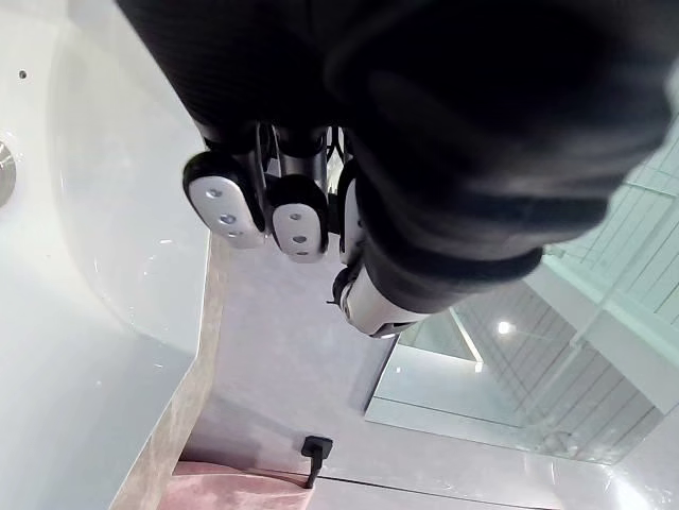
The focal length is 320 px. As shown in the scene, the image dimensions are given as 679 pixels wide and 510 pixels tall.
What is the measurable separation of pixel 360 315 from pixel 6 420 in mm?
275

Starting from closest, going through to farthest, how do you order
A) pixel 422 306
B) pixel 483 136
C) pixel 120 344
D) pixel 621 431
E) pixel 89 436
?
1. pixel 483 136
2. pixel 422 306
3. pixel 89 436
4. pixel 120 344
5. pixel 621 431

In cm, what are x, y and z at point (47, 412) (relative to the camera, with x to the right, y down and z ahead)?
(-23.1, 11.1, 24.2)

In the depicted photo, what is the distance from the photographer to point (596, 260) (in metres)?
0.557

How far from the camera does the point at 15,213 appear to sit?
24.9cm

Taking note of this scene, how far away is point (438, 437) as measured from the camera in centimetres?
71.5

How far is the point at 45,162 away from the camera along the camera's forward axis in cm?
26.3

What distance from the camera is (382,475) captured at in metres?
0.749

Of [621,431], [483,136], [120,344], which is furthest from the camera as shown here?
[621,431]

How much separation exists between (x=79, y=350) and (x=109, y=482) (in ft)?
0.389

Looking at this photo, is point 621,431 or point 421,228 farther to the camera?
point 621,431

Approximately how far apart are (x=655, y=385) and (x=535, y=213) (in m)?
0.916

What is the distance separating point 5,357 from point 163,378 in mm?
130

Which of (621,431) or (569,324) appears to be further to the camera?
(621,431)

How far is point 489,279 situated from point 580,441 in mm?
952

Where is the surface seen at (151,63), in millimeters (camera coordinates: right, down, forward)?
(-164, -168, 264)

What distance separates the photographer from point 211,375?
0.565m

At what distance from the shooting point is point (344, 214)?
9.5 centimetres

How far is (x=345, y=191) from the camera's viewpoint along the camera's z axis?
8.9 cm

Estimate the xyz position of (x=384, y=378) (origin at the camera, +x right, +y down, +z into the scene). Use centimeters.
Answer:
(7.0, 22.0, 62.9)

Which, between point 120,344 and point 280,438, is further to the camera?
point 280,438

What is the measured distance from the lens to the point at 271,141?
0.116m

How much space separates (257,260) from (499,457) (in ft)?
2.384
